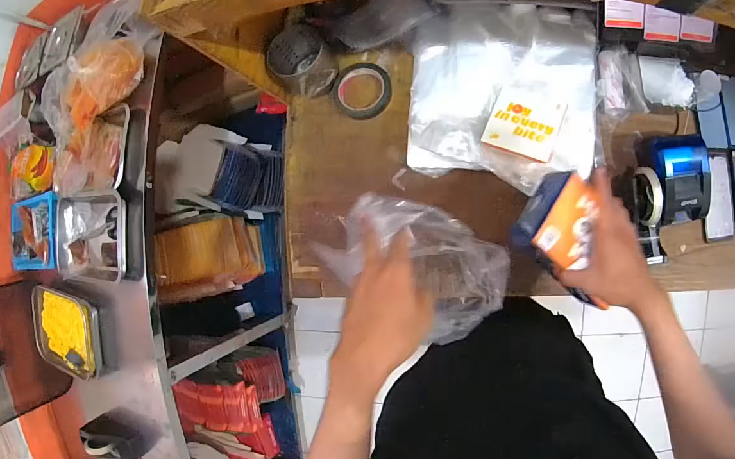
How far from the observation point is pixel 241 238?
1.37 meters

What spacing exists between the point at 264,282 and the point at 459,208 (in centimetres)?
104.3

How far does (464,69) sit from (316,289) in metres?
0.47

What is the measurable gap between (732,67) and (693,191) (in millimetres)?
358

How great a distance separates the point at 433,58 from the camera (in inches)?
24.07

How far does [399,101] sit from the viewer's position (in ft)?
2.21

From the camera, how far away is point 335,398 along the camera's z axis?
322mm

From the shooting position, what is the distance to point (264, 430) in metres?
1.45

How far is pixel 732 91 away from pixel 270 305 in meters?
1.63

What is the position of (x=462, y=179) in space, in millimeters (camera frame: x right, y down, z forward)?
(160, -86, 659)

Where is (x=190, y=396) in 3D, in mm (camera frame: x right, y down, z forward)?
(-656, 568, 1221)

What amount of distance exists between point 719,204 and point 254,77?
33.97 inches

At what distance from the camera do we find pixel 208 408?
1.20 m

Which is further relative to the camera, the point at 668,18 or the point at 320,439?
the point at 668,18

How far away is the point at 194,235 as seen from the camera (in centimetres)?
122.9

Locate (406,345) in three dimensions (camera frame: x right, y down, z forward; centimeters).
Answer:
(3.2, 10.0, 33.0)

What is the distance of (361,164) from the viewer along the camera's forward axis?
0.69 m

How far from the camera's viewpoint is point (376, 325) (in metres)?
0.32

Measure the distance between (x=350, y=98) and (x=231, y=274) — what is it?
0.81 meters
